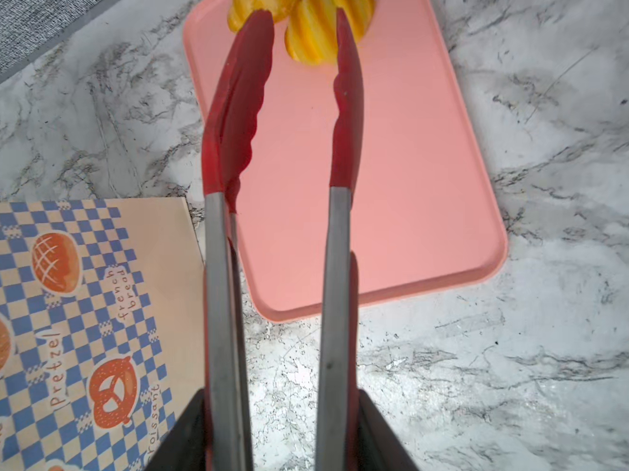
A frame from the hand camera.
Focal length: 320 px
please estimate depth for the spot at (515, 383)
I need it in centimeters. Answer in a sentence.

In this image, the depth of the spot at (515, 383) is roughly 30.8 cm.

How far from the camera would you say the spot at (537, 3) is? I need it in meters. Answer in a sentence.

The camera sees the spot at (537, 3) at a depth of 0.277 m.

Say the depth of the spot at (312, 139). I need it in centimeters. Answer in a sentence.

The range from the camera to the spot at (312, 139) is 34.8 cm.

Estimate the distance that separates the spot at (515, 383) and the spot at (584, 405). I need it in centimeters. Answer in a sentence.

The spot at (515, 383) and the spot at (584, 405) are 4.7 cm apart.

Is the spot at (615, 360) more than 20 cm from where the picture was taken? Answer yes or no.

Yes.

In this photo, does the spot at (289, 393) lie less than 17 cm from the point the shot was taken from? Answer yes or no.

No.

